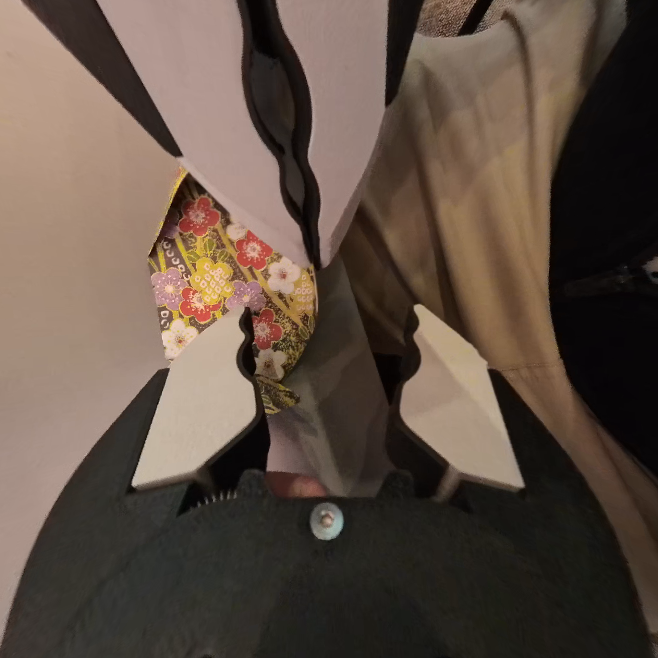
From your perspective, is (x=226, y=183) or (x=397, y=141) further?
(x=397, y=141)

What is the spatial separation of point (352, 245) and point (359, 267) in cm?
1.6

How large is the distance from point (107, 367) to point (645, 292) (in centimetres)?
24.2

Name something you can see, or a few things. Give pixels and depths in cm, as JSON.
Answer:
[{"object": "beige cloth", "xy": [480, 213], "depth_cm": 16.4}, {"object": "cream table", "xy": [71, 249], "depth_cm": 14.0}]

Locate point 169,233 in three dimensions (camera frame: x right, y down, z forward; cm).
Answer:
(-7.9, -4.7, 13.6)

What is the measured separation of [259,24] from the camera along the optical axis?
0.239ft

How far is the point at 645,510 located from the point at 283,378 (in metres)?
0.221

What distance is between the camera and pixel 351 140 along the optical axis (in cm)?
8.0

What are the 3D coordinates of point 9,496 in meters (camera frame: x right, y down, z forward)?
(-0.169, 0.088, 0.146)

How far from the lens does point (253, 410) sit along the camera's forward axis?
2.91 inches

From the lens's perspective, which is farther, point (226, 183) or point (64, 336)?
point (64, 336)

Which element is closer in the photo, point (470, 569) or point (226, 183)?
point (470, 569)

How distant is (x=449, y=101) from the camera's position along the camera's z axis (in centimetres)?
17.0

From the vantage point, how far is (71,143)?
0.137m

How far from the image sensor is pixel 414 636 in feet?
0.123

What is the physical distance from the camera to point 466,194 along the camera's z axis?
0.167 m

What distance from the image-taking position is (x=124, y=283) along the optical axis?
14.2 centimetres

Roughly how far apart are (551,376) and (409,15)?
172 mm
